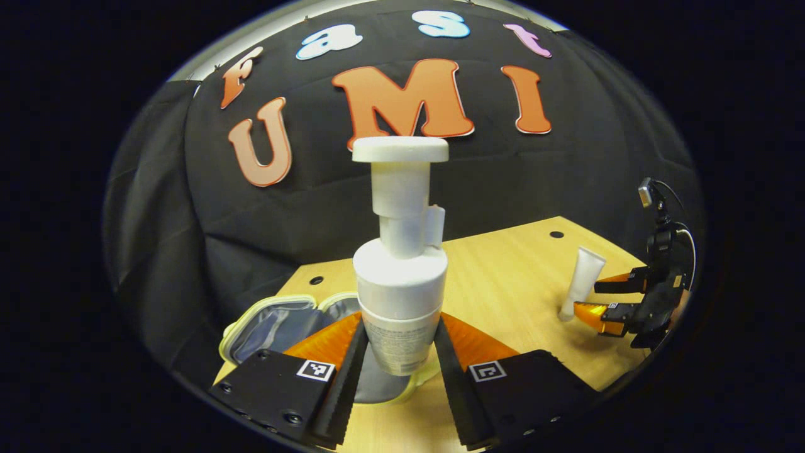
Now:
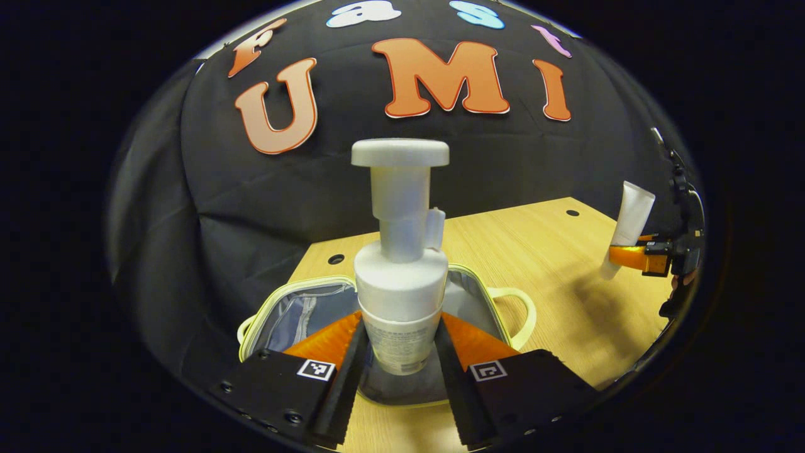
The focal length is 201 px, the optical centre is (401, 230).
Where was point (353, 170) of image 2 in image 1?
[326, 201]
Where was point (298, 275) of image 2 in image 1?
[283, 292]
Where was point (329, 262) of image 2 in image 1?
[311, 282]
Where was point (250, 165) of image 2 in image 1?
[244, 194]
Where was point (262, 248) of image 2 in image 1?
[257, 266]
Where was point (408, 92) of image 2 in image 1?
[367, 125]
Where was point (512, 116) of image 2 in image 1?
[478, 136]
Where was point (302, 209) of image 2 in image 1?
[288, 235]
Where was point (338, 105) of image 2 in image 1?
[308, 143]
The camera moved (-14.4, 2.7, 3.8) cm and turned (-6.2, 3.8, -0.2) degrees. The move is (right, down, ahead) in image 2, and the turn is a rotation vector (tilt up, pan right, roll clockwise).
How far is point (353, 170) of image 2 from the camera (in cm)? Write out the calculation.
Same point in image 1: (326, 201)
Lens distortion: too large to triangulate
Depth by eye ≈ 55.0 cm
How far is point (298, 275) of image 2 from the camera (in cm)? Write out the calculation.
Same point in image 1: (283, 292)
Lens distortion: too large to triangulate
Depth by eye ≈ 57.9 cm
